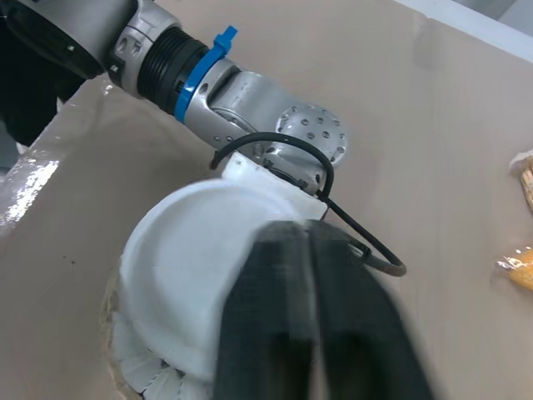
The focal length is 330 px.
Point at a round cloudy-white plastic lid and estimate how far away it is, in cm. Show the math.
Pixel: (186, 253)
Edge pixels: (150, 348), (237, 182)
Size in the image = √((237 − 150)² + (348 − 182)²) = 187 px
True size ≈ 5.6 cm
Distance = focal length × true size ÷ size in the image = 330 × 5.6 ÷ 187 = 9.9 cm
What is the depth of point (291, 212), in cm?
10.9
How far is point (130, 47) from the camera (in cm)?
21.3
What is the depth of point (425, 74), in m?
0.464
